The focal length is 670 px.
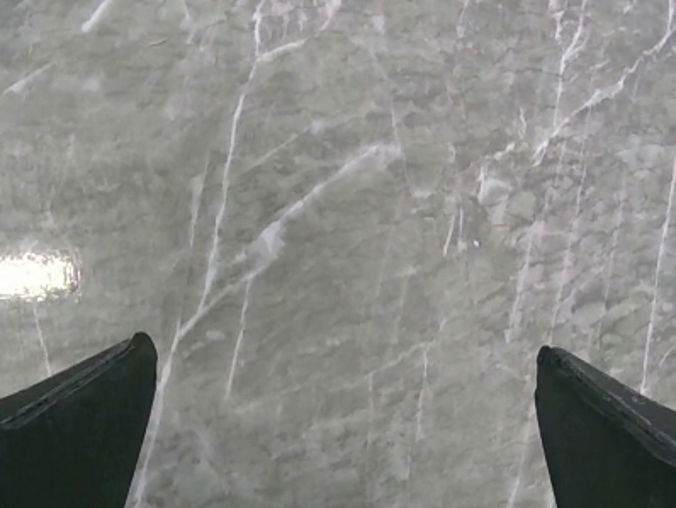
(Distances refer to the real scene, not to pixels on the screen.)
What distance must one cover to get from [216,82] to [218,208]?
6.4 cm

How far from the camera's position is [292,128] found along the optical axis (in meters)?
0.351

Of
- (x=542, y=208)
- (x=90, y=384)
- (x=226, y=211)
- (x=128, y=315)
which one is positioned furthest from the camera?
(x=542, y=208)

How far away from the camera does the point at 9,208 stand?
11.66 inches

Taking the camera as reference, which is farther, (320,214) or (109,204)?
(320,214)

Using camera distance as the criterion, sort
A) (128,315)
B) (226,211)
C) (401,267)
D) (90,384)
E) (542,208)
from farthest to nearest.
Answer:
(542,208) → (401,267) → (226,211) → (128,315) → (90,384)

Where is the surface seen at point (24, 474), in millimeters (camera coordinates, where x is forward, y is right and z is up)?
(96, -45, -32)

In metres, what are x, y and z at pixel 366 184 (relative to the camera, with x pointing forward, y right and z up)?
(0.361, 0.015, 0.037)

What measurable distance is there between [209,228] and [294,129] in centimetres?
7.0

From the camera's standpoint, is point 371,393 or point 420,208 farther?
point 420,208

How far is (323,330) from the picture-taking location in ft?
1.114

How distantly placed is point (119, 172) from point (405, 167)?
15.0cm

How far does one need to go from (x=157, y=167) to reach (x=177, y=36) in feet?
0.223

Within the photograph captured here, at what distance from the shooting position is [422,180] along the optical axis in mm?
374

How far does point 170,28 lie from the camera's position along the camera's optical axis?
33.5cm

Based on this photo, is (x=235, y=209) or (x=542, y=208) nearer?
(x=235, y=209)

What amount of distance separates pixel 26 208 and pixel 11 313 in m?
0.047

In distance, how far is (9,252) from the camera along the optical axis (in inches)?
11.55

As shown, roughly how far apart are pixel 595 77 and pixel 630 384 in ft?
0.660

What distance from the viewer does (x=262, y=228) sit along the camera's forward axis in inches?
13.23

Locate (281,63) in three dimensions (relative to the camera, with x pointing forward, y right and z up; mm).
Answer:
(353, -29, 99)

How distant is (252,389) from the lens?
12.68 inches

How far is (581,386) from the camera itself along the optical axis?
0.116 meters
